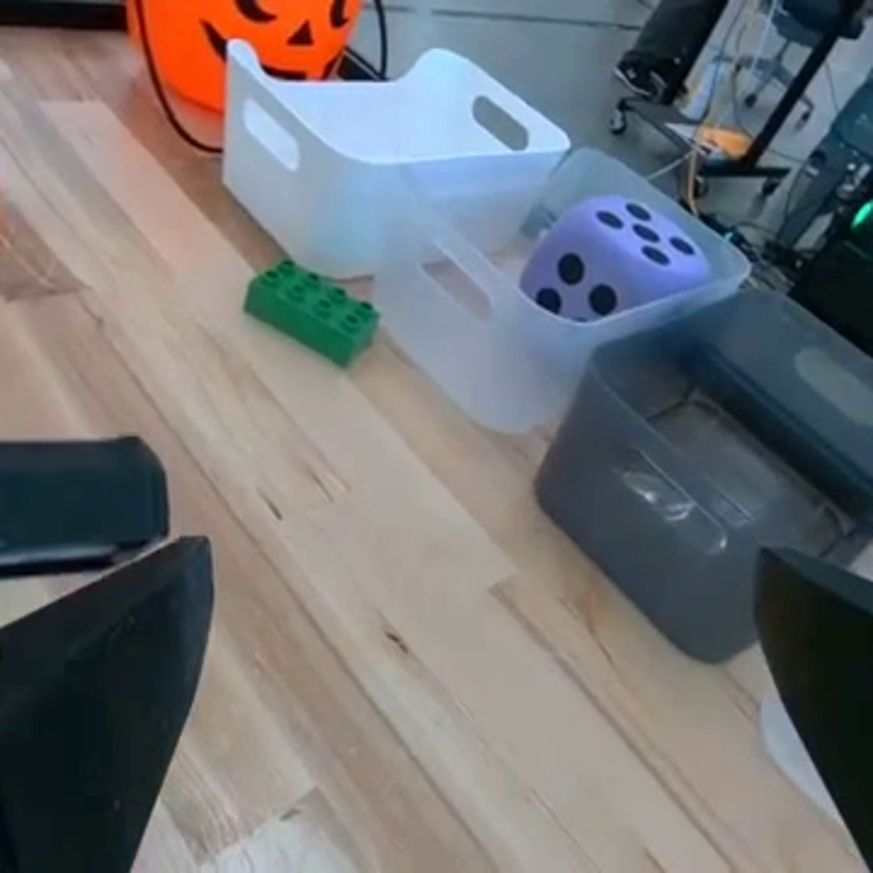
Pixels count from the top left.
| estimated width of the green brick @ 297,301 | 0.03 m. |
| physical length of the green brick @ 297,301 | 0.07 m. |
| the purple die camera depth | 0.42 m. |
| the purple die @ 614,258 to the green brick @ 297,301 dist | 0.17 m. |
